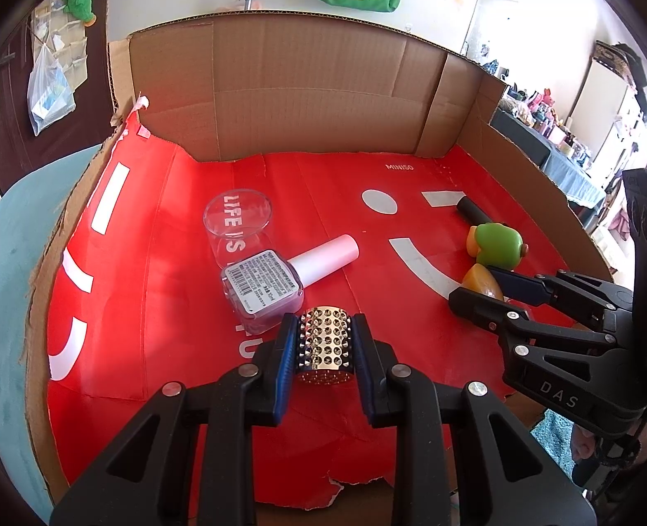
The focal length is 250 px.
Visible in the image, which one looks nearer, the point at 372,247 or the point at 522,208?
the point at 372,247

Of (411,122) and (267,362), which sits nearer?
(267,362)

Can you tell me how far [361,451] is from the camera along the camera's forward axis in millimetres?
93

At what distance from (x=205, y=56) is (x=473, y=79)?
26.9cm

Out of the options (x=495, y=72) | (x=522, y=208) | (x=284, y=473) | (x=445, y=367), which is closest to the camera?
(x=284, y=473)

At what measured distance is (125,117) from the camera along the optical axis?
11.8 cm

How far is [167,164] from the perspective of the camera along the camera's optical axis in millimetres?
160

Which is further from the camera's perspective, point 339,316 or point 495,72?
point 495,72

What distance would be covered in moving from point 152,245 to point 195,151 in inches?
4.46

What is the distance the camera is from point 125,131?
0.384 ft

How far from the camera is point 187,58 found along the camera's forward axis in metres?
0.12

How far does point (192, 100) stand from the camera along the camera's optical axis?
0.505ft

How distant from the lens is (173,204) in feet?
0.49

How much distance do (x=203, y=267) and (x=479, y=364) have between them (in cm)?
17.9

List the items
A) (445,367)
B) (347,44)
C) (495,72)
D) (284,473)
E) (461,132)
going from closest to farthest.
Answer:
(284,473) < (445,367) < (347,44) < (461,132) < (495,72)

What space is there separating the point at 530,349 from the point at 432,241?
0.403 feet

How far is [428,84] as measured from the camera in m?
0.20

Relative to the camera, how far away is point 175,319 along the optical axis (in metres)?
0.11

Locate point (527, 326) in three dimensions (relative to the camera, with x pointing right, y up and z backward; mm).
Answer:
(99, -31, -92)

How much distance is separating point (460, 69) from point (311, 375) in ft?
0.99

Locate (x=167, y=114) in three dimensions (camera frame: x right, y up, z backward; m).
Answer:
(-0.128, 0.121, -0.153)

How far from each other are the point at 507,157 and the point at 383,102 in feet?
0.48

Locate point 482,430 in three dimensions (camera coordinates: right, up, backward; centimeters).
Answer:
(4.4, -4.6, -4.9)
